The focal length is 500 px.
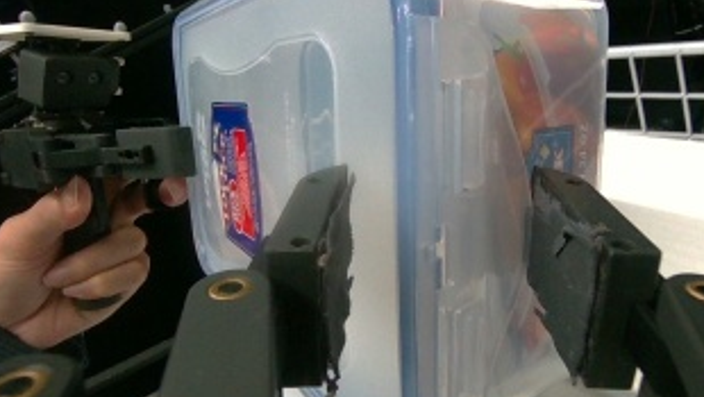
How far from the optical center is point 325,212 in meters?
0.09

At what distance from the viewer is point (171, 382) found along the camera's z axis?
5.3 centimetres

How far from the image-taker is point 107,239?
294 millimetres

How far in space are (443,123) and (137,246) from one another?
26.4 cm

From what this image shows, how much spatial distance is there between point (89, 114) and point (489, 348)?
284 mm

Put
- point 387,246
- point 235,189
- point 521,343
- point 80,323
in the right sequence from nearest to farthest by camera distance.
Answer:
1. point 387,246
2. point 521,343
3. point 235,189
4. point 80,323

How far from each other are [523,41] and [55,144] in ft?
0.75

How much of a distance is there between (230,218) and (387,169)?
0.476 ft

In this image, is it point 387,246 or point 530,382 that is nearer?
point 387,246

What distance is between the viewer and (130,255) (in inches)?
11.89

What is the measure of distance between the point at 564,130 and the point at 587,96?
0.02 metres

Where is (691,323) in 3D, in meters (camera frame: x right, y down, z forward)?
(0.042, 0.016, 0.058)

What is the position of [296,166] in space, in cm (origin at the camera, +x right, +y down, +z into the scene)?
(-1.7, -1.0, 15.7)

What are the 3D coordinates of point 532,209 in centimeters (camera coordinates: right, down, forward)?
(3.9, 0.2, 10.3)

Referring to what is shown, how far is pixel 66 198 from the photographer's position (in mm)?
257

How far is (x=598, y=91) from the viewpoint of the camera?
0.13 meters

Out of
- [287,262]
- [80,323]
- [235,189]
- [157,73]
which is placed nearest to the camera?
[287,262]

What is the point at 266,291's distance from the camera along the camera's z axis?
0.223 feet

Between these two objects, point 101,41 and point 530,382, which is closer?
point 530,382

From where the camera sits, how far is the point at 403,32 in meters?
0.08

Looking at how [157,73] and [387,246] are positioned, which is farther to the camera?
[157,73]

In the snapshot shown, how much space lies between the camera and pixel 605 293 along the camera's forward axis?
7.1cm
